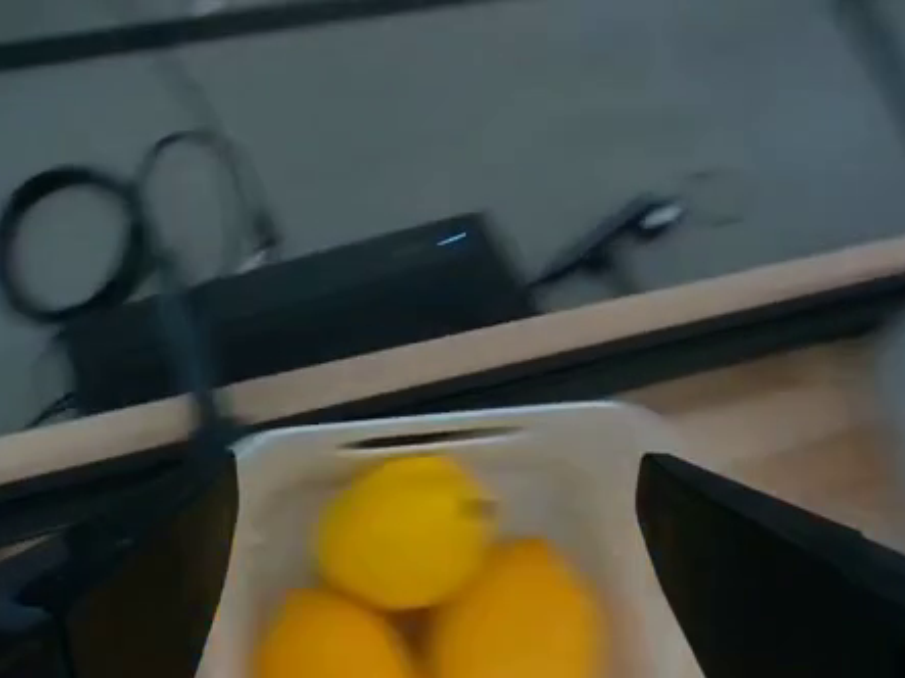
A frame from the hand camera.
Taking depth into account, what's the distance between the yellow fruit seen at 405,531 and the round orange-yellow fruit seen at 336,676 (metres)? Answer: 0.046 m
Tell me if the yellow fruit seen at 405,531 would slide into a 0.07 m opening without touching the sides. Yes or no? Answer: yes
